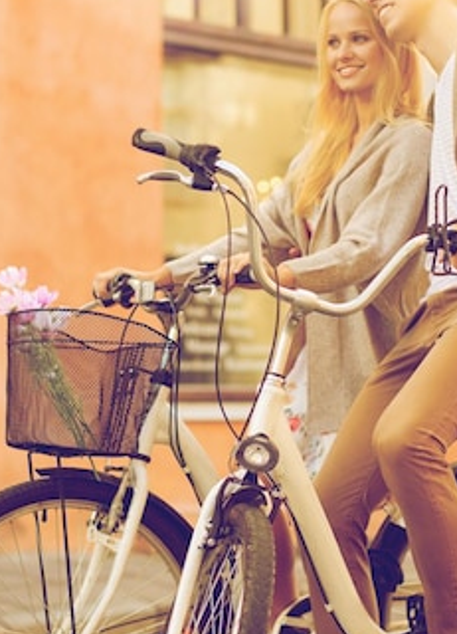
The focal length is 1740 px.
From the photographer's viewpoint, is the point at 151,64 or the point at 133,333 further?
the point at 151,64

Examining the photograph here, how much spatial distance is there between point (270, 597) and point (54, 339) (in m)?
0.69

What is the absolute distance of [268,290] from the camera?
3359mm

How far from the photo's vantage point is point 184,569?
317cm

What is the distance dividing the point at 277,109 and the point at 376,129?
6358 millimetres

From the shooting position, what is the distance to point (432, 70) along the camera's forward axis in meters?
4.02

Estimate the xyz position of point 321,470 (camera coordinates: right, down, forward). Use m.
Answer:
(0.20, 0.33, 3.74)

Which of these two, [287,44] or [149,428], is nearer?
[149,428]

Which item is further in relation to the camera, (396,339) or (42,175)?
(42,175)

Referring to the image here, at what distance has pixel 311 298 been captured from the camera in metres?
3.37

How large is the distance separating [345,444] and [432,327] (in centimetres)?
31

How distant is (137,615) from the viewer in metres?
3.54

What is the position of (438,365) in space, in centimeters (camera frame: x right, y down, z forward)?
(42, 10, 349)

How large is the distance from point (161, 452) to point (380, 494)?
48 centimetres

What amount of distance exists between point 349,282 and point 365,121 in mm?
539

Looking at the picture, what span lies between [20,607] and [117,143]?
585cm

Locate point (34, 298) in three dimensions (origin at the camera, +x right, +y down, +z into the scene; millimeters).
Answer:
(-395, -38, 3580)

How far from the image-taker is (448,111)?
12.1 ft

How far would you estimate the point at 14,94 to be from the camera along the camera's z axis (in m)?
8.99

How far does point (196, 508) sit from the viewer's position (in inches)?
142

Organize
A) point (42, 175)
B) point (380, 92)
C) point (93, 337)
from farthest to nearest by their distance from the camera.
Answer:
point (42, 175) > point (380, 92) > point (93, 337)

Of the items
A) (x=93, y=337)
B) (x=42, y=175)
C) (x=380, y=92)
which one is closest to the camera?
(x=93, y=337)

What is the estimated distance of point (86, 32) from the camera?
30.5 feet
